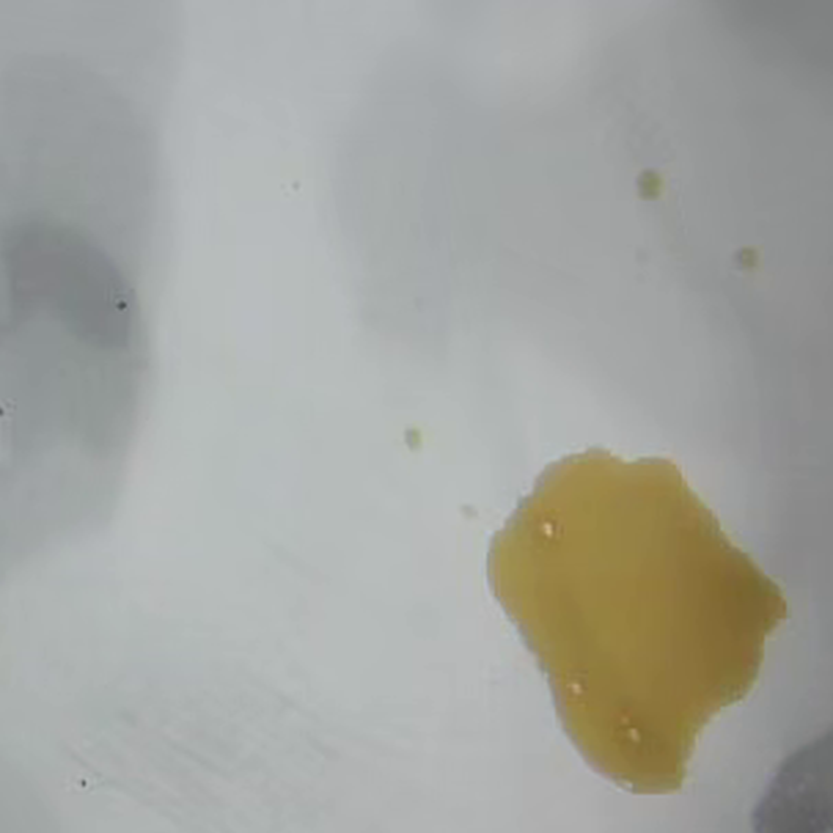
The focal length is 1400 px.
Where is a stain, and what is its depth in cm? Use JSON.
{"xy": [644, 614], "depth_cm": 30.1}
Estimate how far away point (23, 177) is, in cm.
43.6
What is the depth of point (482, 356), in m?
0.322
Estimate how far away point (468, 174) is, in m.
0.318
